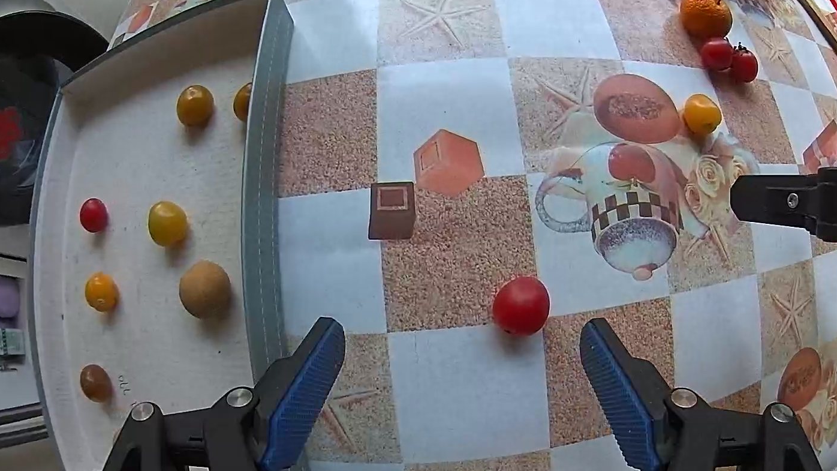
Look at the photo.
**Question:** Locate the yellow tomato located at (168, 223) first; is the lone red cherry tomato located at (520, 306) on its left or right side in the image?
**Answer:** right

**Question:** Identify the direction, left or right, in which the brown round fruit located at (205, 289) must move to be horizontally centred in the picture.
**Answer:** right

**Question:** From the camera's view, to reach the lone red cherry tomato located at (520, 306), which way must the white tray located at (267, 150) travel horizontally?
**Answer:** right

